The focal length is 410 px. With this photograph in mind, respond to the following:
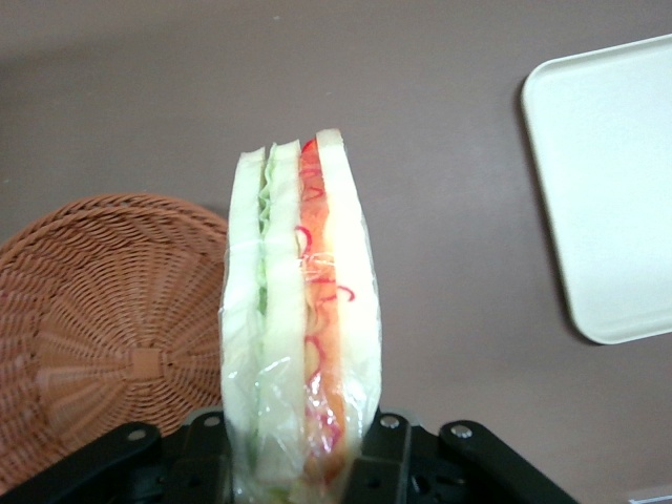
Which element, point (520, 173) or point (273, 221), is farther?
point (520, 173)

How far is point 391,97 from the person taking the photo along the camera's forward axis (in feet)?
1.25

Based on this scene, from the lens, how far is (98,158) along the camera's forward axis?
0.38 metres

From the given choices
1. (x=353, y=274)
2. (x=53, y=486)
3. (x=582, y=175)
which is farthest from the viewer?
(x=582, y=175)

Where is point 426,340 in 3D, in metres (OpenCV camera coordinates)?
(0.081, 0.077, 0.377)

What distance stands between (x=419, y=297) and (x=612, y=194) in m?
0.20

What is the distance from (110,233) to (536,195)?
0.38 m

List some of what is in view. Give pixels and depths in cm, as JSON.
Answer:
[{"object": "sandwich", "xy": [302, 336], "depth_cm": 12.1}]

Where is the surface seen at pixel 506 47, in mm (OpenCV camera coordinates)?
(159, -198, 382)

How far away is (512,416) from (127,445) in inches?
14.13

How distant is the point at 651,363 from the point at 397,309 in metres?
0.24

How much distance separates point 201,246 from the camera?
1.151ft

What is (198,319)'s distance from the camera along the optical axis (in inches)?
14.19

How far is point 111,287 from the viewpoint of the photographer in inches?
14.24

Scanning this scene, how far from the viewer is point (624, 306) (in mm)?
371

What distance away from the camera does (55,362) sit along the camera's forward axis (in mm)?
362

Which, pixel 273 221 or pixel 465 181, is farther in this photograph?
pixel 465 181

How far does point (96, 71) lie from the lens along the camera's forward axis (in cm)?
38.6
